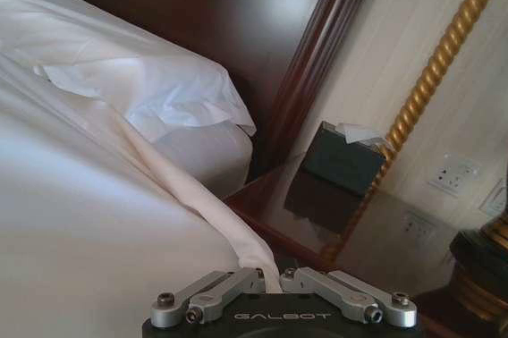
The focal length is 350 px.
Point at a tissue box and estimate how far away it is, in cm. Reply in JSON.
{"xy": [350, 166], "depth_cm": 68.4}
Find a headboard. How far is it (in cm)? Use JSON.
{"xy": [272, 23], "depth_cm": 82.2}
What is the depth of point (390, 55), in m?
0.81
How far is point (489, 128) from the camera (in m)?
0.78
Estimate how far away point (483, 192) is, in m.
0.82
